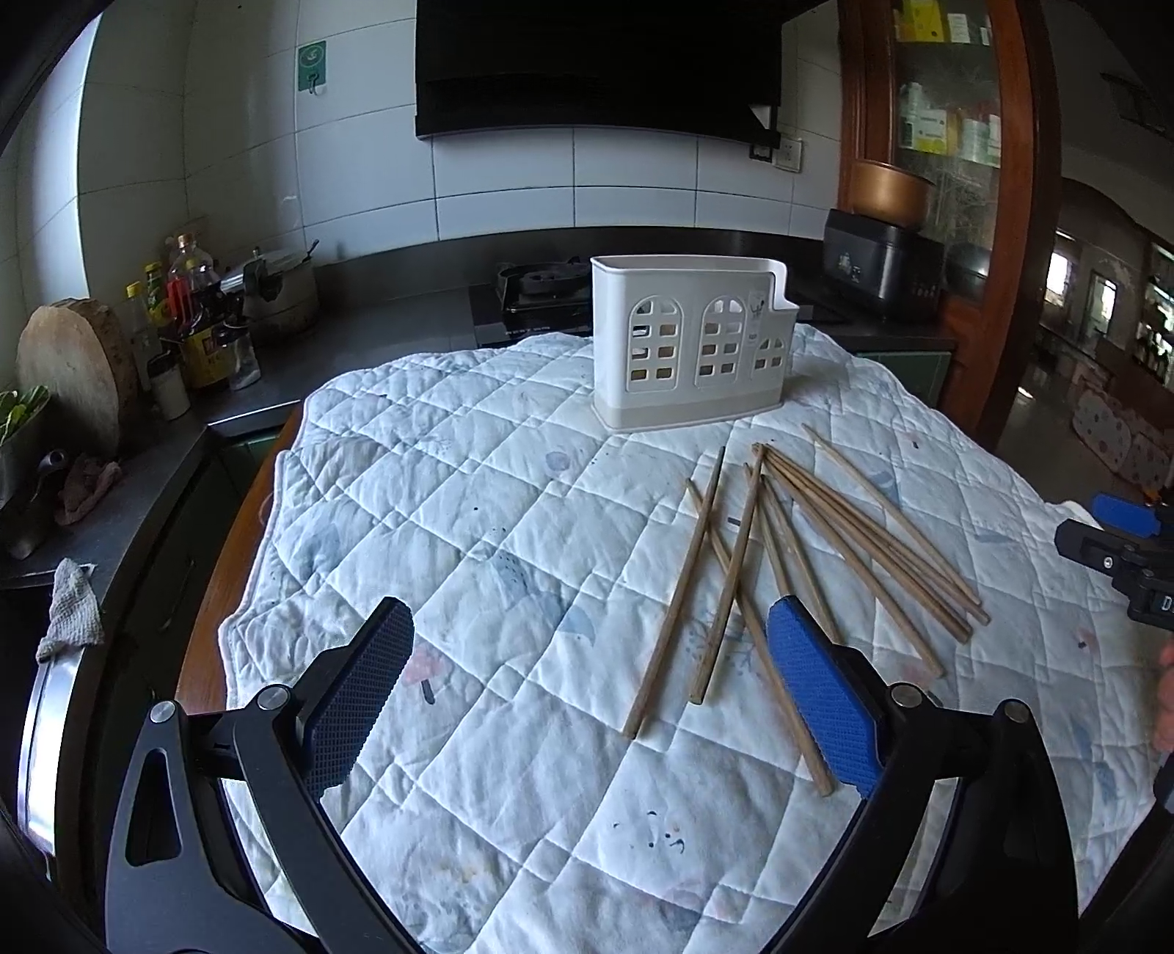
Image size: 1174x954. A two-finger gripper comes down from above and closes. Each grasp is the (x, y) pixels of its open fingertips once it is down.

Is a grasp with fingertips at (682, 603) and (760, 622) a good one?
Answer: No

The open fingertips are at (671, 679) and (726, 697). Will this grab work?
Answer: No

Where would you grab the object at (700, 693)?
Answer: [[721, 536], [762, 547]]

